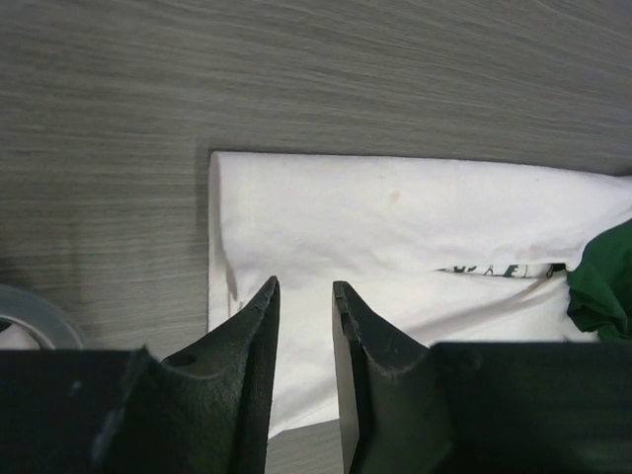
If you kept only the pixel columns with index below width / 2, would the dark green tee still be visible?
no
For someone being photographed and looking back at this camera, is the dark green tee on their right or left?
left
